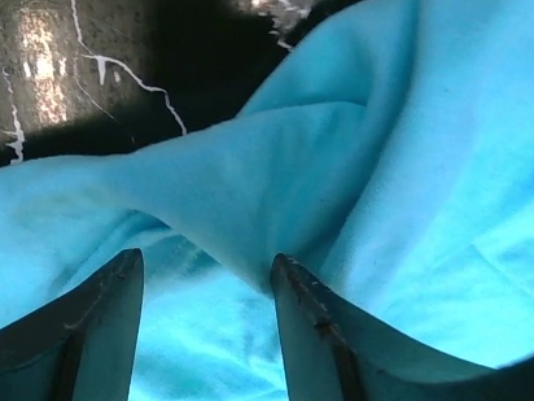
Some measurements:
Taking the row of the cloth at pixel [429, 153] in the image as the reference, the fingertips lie below it.
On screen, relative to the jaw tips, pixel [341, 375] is lower.
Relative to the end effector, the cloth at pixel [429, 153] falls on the right.
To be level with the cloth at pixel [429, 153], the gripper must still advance 17 mm.
